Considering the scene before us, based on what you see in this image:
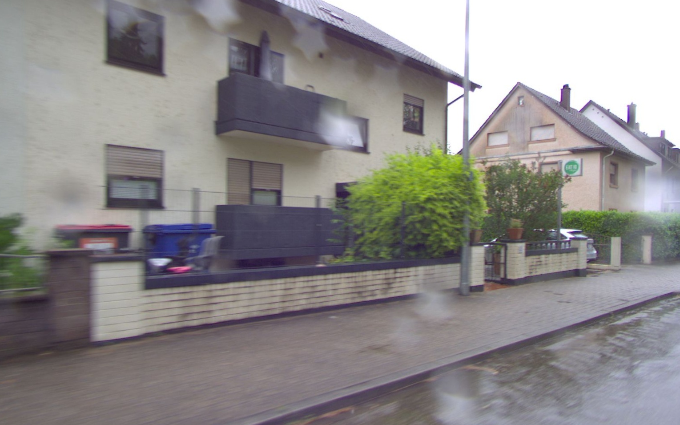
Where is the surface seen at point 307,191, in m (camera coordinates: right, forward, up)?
(-0.95, 12.61, 0.59)

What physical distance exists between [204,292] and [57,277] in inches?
66.1

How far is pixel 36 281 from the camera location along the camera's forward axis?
479 centimetres

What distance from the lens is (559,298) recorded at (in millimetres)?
9114

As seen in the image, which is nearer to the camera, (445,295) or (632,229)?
(445,295)

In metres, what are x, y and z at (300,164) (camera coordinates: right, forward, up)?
(-1.13, 12.43, 1.28)

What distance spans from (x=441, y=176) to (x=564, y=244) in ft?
27.5

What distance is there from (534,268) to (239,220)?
296 inches

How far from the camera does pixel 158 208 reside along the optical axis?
9.51 meters

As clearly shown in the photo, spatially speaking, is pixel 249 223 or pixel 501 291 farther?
pixel 249 223

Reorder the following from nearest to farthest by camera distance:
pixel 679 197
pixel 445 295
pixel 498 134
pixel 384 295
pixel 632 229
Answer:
pixel 384 295 < pixel 445 295 < pixel 632 229 < pixel 498 134 < pixel 679 197

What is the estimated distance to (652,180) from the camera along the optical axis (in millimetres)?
39490

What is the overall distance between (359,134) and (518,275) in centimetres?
698

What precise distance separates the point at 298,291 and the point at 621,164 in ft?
99.6

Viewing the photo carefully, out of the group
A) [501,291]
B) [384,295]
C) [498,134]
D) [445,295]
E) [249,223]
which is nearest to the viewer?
[384,295]

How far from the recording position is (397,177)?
9.50m

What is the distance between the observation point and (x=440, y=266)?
8.87 meters

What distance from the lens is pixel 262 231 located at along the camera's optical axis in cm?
1039

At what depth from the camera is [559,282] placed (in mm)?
11506

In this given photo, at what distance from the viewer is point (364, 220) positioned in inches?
370

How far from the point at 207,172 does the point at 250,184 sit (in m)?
1.25

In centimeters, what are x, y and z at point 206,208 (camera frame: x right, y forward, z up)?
(-319, 1043, 8)

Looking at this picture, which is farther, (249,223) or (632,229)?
(632,229)
